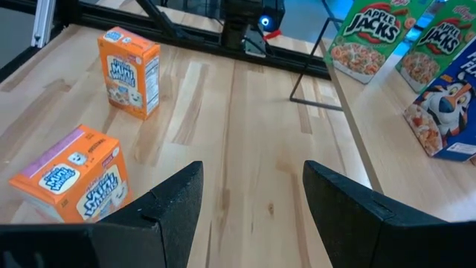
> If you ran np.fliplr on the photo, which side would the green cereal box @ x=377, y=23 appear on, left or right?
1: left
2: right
1
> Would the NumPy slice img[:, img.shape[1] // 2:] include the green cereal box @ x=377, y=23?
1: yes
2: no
1
